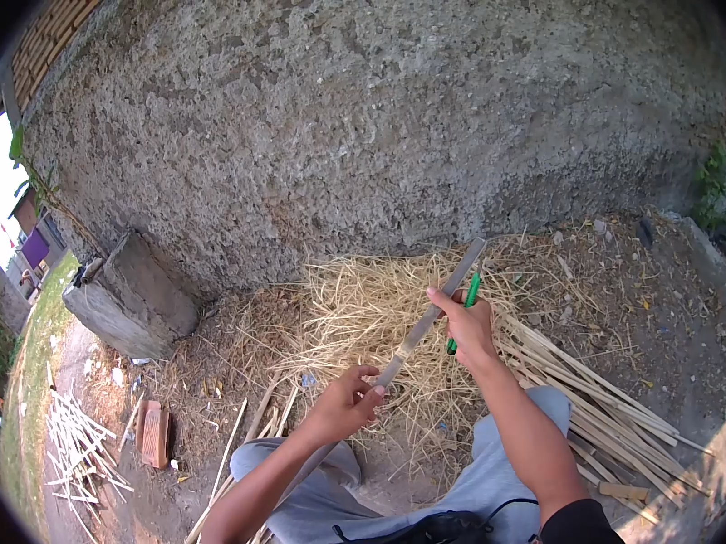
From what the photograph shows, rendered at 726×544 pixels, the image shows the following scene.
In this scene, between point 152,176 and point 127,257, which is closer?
point 152,176

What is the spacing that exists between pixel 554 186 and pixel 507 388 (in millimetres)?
984

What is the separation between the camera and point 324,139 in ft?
2.514

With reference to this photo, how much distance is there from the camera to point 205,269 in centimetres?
109.3

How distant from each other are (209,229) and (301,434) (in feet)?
2.971

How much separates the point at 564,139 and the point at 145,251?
69.01 inches

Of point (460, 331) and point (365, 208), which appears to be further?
point (365, 208)

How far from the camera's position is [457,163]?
0.850 m

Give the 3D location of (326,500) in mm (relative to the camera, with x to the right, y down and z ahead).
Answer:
(-70, 407, 374)

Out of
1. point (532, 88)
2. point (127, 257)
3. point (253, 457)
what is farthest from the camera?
point (127, 257)

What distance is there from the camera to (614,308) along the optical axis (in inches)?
30.21

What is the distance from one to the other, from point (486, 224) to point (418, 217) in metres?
0.291

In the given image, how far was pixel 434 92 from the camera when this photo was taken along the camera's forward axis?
666mm

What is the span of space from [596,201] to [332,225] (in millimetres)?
1231

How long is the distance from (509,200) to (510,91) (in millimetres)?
432

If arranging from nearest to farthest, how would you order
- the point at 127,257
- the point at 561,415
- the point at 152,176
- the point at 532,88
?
the point at 561,415, the point at 532,88, the point at 152,176, the point at 127,257

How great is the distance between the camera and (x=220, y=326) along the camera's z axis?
111.5 cm

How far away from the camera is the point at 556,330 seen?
0.822m

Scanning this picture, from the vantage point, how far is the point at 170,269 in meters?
1.044

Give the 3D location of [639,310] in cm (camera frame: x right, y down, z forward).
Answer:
(118.2, 16.6, 74.4)

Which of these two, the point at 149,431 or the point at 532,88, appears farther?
the point at 149,431

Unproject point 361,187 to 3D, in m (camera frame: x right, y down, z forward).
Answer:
(-0.006, -0.281, 0.908)

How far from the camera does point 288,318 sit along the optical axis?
1117mm
